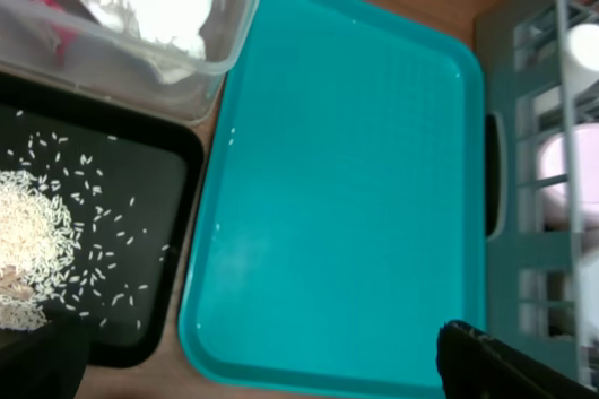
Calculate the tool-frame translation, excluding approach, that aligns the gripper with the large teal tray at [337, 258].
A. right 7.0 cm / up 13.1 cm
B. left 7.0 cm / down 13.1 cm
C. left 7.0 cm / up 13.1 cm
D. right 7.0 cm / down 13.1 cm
D

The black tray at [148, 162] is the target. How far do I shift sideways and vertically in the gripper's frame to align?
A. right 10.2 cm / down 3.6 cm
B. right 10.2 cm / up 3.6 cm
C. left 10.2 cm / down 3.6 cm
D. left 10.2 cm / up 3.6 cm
C

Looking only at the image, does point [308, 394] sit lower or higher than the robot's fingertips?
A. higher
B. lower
B

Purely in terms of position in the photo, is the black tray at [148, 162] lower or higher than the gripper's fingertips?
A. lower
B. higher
B

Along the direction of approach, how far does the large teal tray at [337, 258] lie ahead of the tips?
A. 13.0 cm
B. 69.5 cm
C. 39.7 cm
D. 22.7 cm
D

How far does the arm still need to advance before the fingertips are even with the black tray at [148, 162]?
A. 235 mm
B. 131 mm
A

